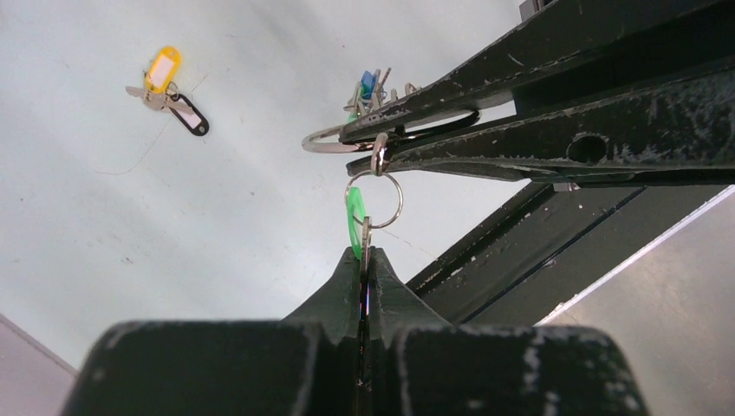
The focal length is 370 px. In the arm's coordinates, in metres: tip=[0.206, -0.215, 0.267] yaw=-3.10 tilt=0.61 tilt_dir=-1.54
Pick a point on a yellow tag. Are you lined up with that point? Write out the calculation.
Yellow tag: pixel (166, 62)
Where the gripper would land if lowered vertically: (368, 165)
Gap right in the image ≈ -0.198 m
Gap up in the image ≈ 0.105 m
Image right, in the arm's axes = (cos(yaw), sin(yaw)) = (cos(-3.10), sin(-3.10)) = (-0.999, -0.042)
Image up, in the arm's axes = (-sin(yaw), cos(yaw)) = (0.042, -0.999)
Move = gap right × image right + gap up × image up = -0.198 × (-0.999, -0.042) + 0.105 × (0.042, -0.999) = (0.202, -0.097) m
Target = tip + move = (0.206, -0.215) + (0.202, -0.097) = (0.408, -0.312) m
Length of the move = √(0.202² + (-0.097)²) = 0.224 m
Lined up (within 0.02 m)? 0.224 ≥ 0.02, so no
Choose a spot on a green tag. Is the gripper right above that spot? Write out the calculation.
Green tag: pixel (355, 208)
Where the gripper would land if lowered vertically: (368, 165)
Gap right in the image ≈ -0.003 m
Gap up in the image ≈ 0.025 m (measured parallel to the ground, though from here the point appears below the landing spot)
Image right, in the arm's axes = (cos(yaw), sin(yaw)) = (cos(-3.10), sin(-3.10)) = (-0.999, -0.042)
Image up, in the arm's axes = (-sin(yaw), cos(yaw)) = (0.042, -0.999)
Move = gap right × image right + gap up × image up = -0.003 × (-0.999, -0.042) + 0.025 × (0.042, -0.999) = (0.004, -0.025) m
Target = tip + move = (0.206, -0.215) + (0.004, -0.025) = (0.210, -0.240) m
Length of the move = √(0.004² + (-0.025)²) = 0.025 m
Lined up (within 0.02 m)? 0.025 ≥ 0.02, so no
